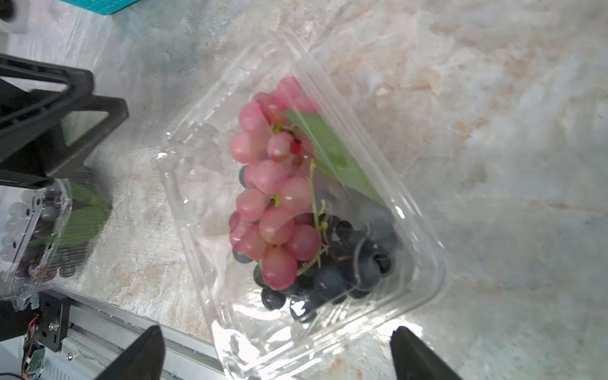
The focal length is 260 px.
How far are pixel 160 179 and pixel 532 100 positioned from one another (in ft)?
1.238

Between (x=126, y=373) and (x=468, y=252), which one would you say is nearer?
(x=126, y=373)

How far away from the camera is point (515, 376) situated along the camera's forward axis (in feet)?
0.603

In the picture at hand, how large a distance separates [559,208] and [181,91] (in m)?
0.383

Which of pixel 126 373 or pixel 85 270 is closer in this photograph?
pixel 126 373

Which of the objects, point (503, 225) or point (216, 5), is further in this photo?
point (216, 5)

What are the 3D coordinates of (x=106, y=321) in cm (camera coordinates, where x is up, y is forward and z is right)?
(-17.6, 35.3, -28.4)

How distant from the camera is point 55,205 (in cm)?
31.7

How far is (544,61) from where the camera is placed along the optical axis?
0.193 meters

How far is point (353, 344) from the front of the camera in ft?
0.734

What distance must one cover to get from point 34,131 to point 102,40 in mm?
359

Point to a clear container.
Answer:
(202, 221)

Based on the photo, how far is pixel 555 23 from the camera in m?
0.193

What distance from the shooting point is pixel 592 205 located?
0.582 feet

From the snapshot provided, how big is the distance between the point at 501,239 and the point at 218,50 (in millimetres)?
331

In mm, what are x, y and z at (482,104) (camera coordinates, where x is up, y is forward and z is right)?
(59, 205, 132)

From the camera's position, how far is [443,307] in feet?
0.664

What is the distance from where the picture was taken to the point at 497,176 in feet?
0.648
